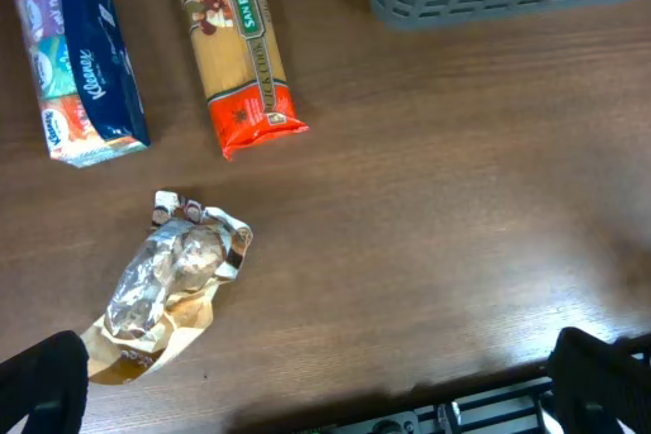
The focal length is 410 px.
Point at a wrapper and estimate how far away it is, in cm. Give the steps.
Location: (158, 315)
Edges: (118, 384), (210, 208)
Size in pixels = sqrt((210 - 118)^2 + (384 - 208)^2) = 199 px
Physical size: about 18.0 cm
Depth = focal length * physical size / size in pixels = 410 * 18.0 / 199 = 37.1 cm
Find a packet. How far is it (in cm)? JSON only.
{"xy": [94, 124], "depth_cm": 35.7}
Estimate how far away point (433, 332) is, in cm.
42.9
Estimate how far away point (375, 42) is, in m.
0.448
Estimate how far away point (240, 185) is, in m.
0.424
